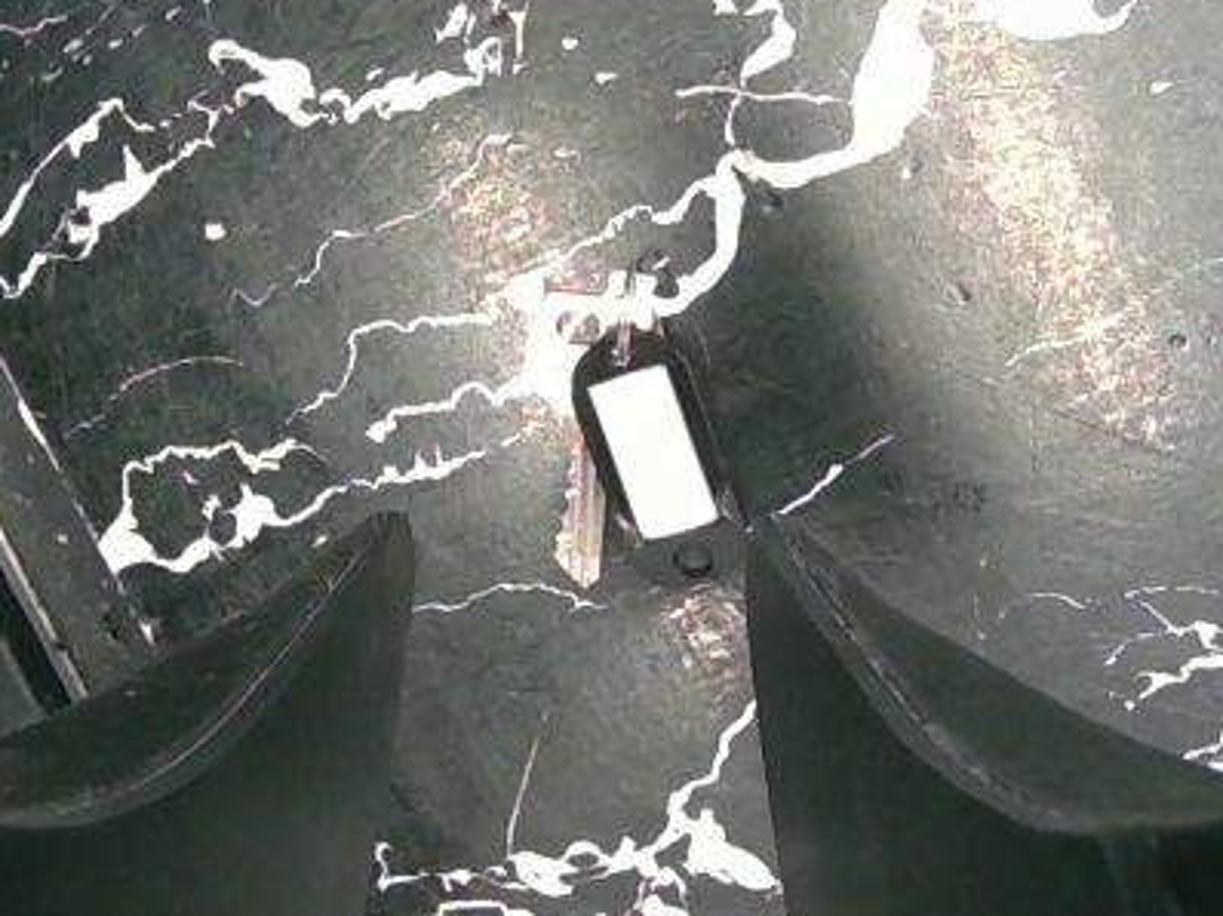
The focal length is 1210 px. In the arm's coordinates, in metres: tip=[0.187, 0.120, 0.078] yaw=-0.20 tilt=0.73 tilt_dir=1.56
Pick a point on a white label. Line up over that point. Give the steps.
White label: at (643, 431)
Spot straight below the gripper: (641, 442)
Offset right in the image ≈ 0.000 m
Offset up in the image ≈ 0.002 m
Image right, in the arm's axes = (cos(yaw), sin(yaw)) = (cos(-0.20), sin(-0.20)) = (0.980, -0.199)
Image up, in the arm's axes = (-sin(yaw), cos(yaw)) = (0.199, 0.980)
Move = offset right × image right + offset up × image up = 0.000 × (0.980, -0.199) + 0.002 × (0.199, 0.980) = (0.000, 0.002) m
Goal = tip + move = (0.187, 0.120) + (0.000, 0.002) = (0.187, 0.122) m
Length of the move = √(0.000² + 0.002²) = 0.002 m
Lined up before the move (within 0.02 m)? 0.002 < 0.02, so yes
